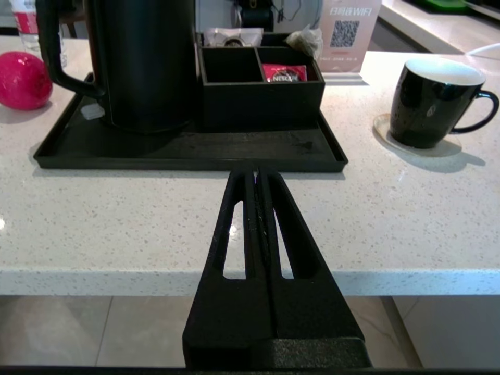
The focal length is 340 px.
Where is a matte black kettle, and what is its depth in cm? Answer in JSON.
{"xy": [141, 58], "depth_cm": 38.7}
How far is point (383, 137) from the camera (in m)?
0.459
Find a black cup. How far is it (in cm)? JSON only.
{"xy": [433, 99], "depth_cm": 40.3}
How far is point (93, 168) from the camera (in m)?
0.388
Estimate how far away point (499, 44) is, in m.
0.771
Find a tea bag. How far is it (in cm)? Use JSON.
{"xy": [305, 38], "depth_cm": 48.9}
